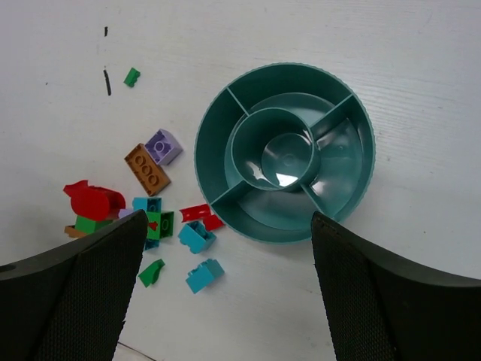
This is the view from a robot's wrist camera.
(1) Name the object, the purple brick at [162, 147] or the teal bowl at [286, 148], that is farther from the gripper's fingertips.
1: the purple brick 2: the teal bowl
Solution: 1
(2) Which direction, right or left, gets the block at [149, 173] over to the teal bowl at [286, 148]?
1: left 2: right
Solution: 2
(3) Would a 300 millimetres forward shift leave the gripper's fingertips short of the block at [149, 173]?
1: Yes 2: No
Solution: 2
